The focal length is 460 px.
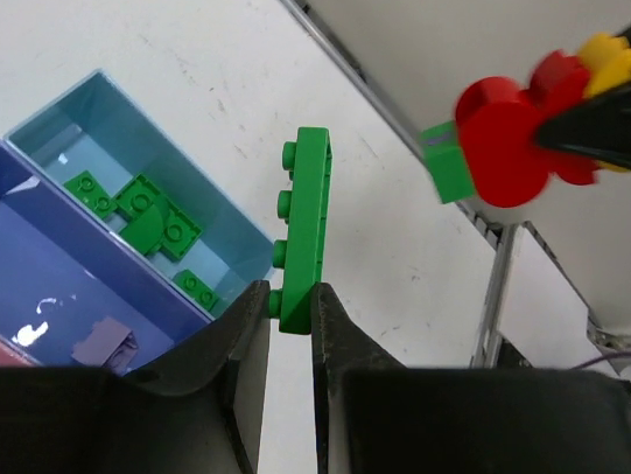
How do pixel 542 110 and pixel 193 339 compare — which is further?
pixel 542 110

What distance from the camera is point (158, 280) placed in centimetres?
26.6

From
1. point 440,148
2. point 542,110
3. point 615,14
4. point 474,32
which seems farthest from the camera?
point 474,32

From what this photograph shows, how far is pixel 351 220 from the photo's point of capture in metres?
0.484

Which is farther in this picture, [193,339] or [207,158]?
[207,158]

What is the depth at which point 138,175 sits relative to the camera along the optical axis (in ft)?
1.081

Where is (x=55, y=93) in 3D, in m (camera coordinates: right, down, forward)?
(-0.186, -0.102, 0.322)

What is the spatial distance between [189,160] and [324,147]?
0.176m

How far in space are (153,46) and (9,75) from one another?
117 millimetres

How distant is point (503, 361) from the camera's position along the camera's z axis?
589mm

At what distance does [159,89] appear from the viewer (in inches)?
14.85

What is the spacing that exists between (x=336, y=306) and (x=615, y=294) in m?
0.807

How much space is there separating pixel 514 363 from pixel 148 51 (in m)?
0.562

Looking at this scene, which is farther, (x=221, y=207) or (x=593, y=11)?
(x=593, y=11)

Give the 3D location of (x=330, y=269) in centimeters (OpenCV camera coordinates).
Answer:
(1.5, 3.1, 44.8)

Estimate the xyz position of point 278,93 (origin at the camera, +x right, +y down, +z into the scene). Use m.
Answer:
(-0.038, -0.143, 0.460)

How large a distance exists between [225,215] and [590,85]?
0.745 ft

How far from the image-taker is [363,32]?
0.594 meters

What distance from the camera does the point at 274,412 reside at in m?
0.371

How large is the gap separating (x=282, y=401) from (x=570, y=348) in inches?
21.71

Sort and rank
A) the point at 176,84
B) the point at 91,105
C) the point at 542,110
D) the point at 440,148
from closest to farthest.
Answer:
the point at 542,110, the point at 440,148, the point at 91,105, the point at 176,84

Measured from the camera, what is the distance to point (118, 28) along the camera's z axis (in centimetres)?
36.6

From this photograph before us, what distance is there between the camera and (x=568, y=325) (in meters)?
0.735
